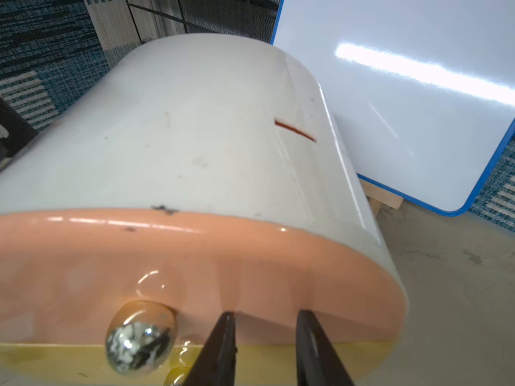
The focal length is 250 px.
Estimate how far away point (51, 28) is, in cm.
50.0
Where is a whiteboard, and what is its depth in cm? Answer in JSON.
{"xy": [430, 55], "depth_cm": 27.2}
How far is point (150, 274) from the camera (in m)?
0.08
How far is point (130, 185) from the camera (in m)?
0.08
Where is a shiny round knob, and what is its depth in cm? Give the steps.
Position in the image: (142, 328)
Edges: (106, 335), (174, 341)
Size in pixels = sqrt((174 - 106)**2 + (341 - 335)**2) = 68 px
Actual size ~ 2.3 cm
Depth = focal length * actual size / size in pixels = 250 * 2.3 / 68 = 8.5 cm
